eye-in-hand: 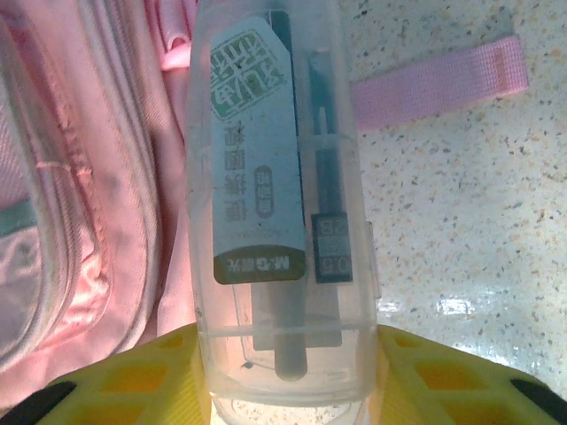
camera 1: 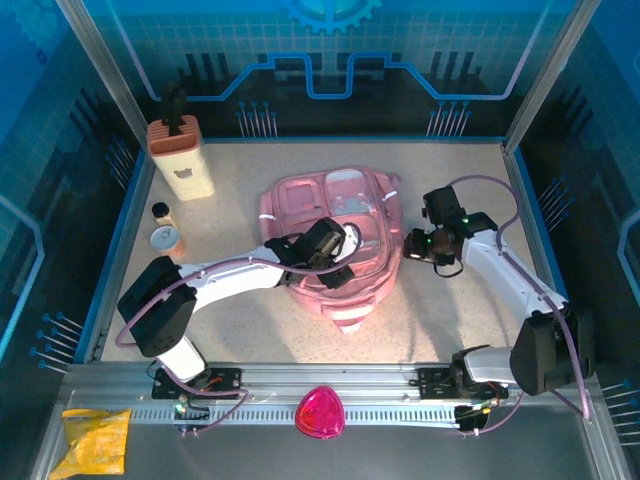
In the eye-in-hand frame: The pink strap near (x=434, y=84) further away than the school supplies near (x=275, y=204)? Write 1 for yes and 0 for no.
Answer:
1
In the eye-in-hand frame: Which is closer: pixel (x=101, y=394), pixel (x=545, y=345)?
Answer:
pixel (x=101, y=394)
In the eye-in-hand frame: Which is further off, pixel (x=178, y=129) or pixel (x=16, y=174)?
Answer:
pixel (x=178, y=129)
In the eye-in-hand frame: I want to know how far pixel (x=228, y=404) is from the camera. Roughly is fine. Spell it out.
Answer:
eight centimetres
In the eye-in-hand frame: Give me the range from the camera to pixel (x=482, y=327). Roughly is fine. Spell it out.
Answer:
nineteen centimetres
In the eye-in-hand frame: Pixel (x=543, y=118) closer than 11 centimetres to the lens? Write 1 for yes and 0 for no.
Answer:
0
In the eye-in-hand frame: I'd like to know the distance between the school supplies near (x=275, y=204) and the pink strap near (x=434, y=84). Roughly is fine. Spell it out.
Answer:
fourteen centimetres
